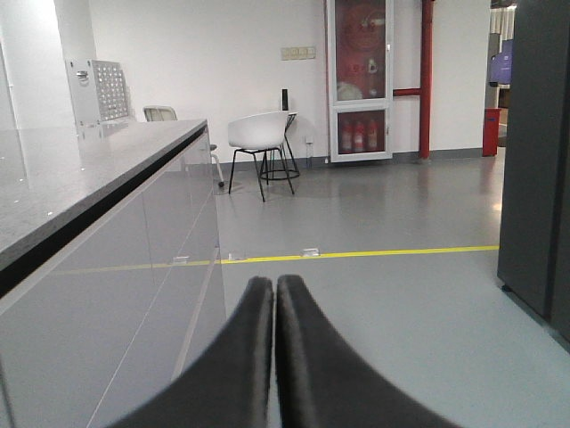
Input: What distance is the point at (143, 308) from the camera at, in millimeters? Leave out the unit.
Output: 728
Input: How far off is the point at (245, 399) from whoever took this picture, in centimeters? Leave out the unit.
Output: 6.4
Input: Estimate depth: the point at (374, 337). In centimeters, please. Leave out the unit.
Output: 184.0
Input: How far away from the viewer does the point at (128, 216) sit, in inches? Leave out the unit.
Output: 27.1
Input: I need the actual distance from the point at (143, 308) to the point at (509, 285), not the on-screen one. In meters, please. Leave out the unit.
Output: 1.908
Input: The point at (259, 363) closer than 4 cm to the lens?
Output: Nope
